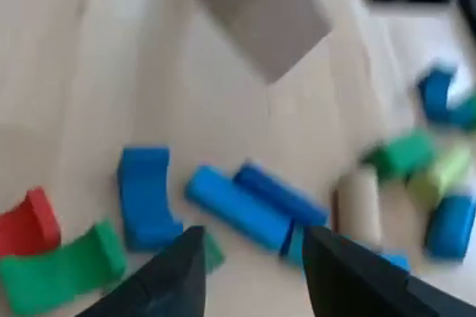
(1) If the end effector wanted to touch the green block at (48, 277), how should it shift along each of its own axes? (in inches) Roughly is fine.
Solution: left by 4 inches, then down by 3 inches, then forward by 4 inches
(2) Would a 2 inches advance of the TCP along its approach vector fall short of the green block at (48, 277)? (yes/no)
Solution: yes
